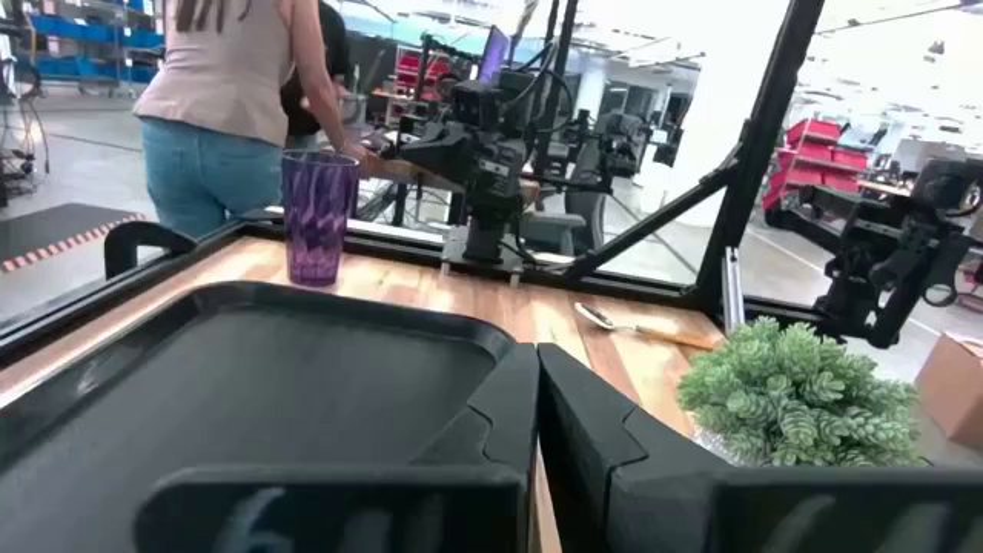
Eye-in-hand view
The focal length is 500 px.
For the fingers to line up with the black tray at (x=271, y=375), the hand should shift 21 cm left.
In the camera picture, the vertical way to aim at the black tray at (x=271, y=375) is down.
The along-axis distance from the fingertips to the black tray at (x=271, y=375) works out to 28 cm.
